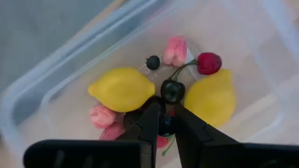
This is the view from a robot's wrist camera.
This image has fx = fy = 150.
The estimated depth of the red cherry at (208,63) from the camera is 14.8 centimeters.
The red cherry at (208,63) and the dark berry at (172,91) sit about 4.5 centimeters from each other.
The physical width of the red cherry at (208,63) comes out to 2.3 centimeters.
